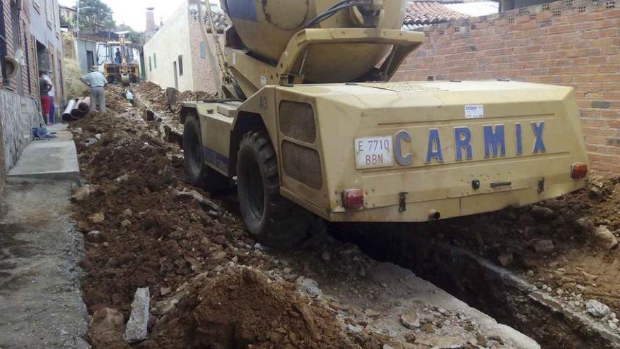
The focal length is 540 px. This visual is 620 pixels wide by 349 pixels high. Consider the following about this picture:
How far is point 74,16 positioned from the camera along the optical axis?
182 ft

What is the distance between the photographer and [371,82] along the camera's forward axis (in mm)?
5000

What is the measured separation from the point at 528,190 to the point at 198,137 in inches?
157

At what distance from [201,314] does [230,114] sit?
9.71 ft

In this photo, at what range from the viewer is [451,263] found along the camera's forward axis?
4.74 meters

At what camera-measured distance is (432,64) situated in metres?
8.18

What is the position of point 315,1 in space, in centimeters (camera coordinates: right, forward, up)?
(5, 462, 148)

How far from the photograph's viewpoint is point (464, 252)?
183 inches

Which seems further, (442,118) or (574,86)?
(574,86)

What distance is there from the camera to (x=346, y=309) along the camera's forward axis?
3.57 meters

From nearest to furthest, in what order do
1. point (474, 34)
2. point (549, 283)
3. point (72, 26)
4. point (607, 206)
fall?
1. point (549, 283)
2. point (607, 206)
3. point (474, 34)
4. point (72, 26)

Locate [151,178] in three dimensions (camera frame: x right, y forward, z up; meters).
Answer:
(-1.89, 6.44, -0.05)

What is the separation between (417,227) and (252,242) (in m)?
1.56

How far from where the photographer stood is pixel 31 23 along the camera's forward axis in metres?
13.3

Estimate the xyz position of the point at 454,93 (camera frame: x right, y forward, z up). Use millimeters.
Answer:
(1034, 3871, 581)

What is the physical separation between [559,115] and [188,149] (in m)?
4.55

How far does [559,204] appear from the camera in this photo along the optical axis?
492 centimetres

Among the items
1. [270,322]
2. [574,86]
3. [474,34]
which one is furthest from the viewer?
[474,34]

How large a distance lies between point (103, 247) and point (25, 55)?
825 centimetres

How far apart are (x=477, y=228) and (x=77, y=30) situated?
3998cm

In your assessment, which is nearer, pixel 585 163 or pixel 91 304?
pixel 91 304

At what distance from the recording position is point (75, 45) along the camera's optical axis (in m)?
34.8

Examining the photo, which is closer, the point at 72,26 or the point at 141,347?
the point at 141,347
